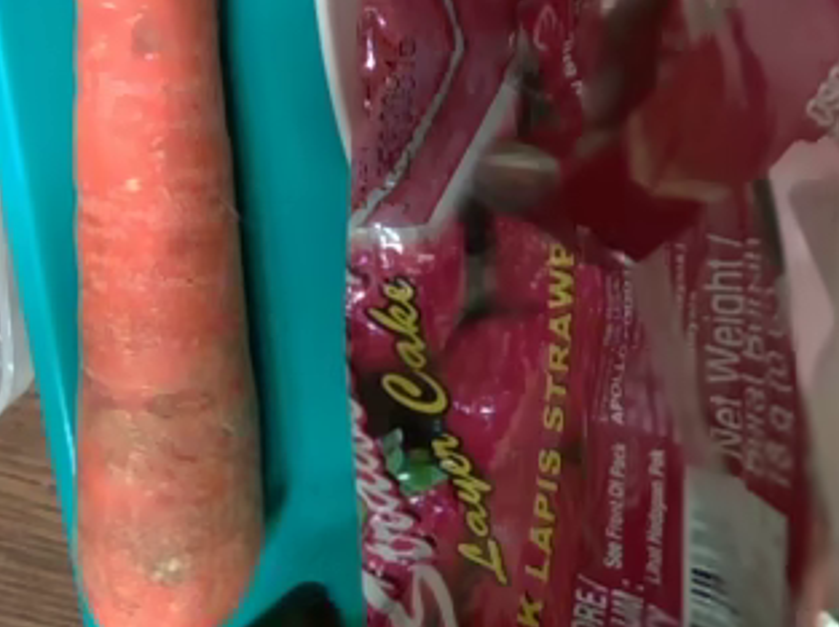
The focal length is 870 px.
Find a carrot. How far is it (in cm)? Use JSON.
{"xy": [167, 438], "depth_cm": 12.7}
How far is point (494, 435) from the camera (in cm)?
10.0
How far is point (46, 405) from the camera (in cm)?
14.4
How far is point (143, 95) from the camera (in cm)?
11.1
